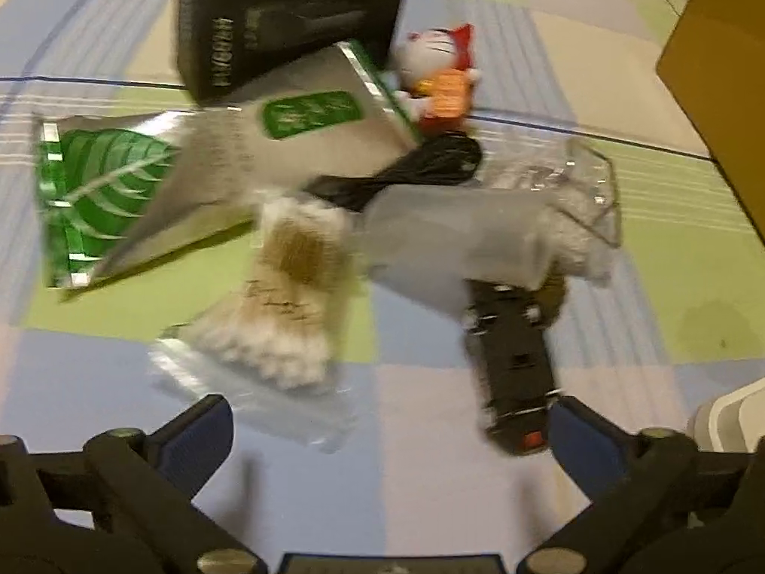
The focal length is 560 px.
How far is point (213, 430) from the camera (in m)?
0.121
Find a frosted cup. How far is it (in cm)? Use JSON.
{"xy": [453, 234], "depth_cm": 22.8}
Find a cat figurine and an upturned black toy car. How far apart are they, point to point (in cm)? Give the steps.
Cat figurine: at (430, 72), depth ≈ 30.3 cm
Upturned black toy car: at (510, 369), depth ≈ 21.0 cm
Gap in the image plane ≈ 15.0 cm
Depth gap = 30.3 - 21.0 = 9.3 cm
Total distance = √(gap in the image plane² + depth gap²) = √(15.0² + 9.3²) = 17.6 cm
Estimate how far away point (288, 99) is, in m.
0.250
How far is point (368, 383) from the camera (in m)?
0.216
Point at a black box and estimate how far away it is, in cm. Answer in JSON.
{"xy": [288, 7], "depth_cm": 27.7}
